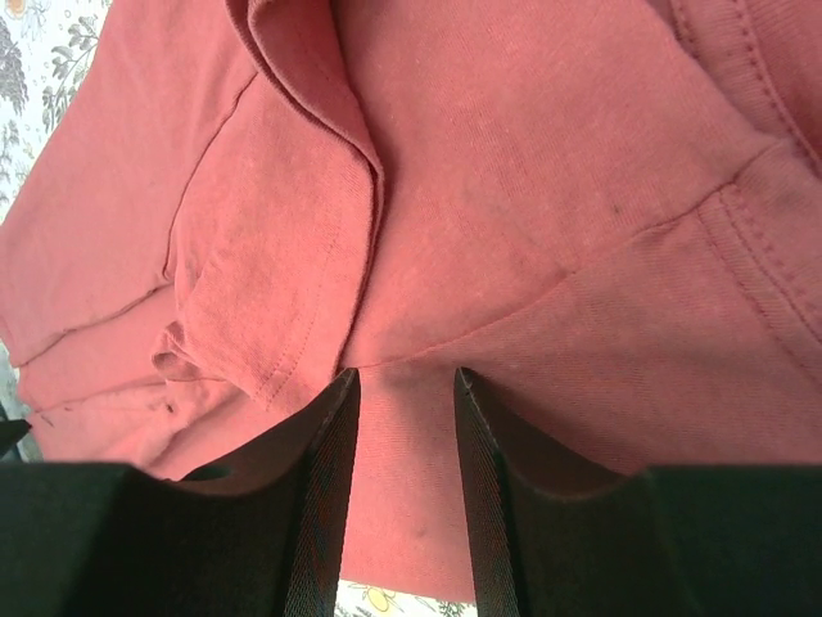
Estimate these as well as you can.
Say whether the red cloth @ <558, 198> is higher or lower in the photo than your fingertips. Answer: higher
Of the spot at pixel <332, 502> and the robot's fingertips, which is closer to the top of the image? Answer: the robot's fingertips
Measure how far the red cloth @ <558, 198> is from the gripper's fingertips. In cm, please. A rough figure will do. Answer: approximately 7 cm
